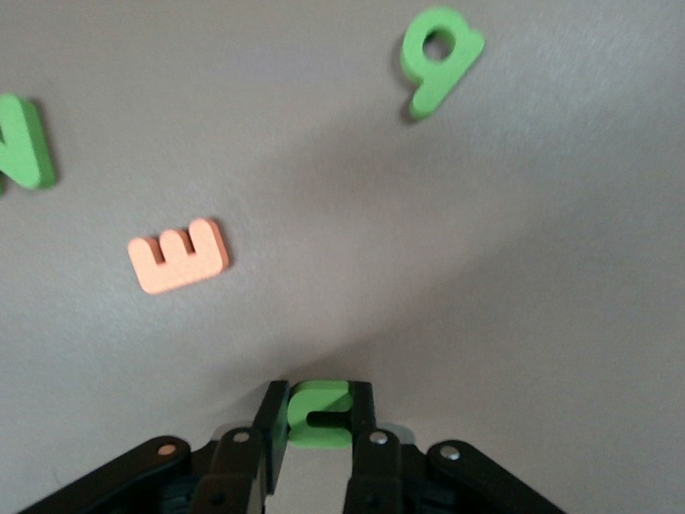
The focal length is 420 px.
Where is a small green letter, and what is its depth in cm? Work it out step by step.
Position in the image: (436, 77)
Opposite edges: (403, 39), (457, 82)
Size in the image = √((457 − 403)² + (82 − 39)²) = 69 px
True size ≈ 2.3 cm
Depth = focal length × true size / size in the image = 420 × 2.3 / 69 = 14.0 cm
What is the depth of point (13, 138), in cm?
14.2
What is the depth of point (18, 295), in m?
0.155
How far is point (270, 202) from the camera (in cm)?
15.2
